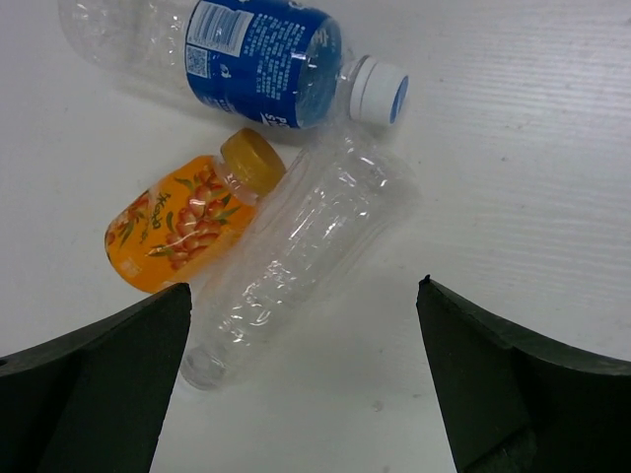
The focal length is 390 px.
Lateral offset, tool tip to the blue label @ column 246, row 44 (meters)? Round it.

0.03m to the left.

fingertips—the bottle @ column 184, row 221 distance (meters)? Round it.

0.11m.

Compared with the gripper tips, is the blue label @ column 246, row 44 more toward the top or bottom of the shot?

Top.

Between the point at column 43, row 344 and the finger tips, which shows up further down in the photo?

The point at column 43, row 344.

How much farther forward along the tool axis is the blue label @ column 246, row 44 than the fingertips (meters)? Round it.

0.11m.

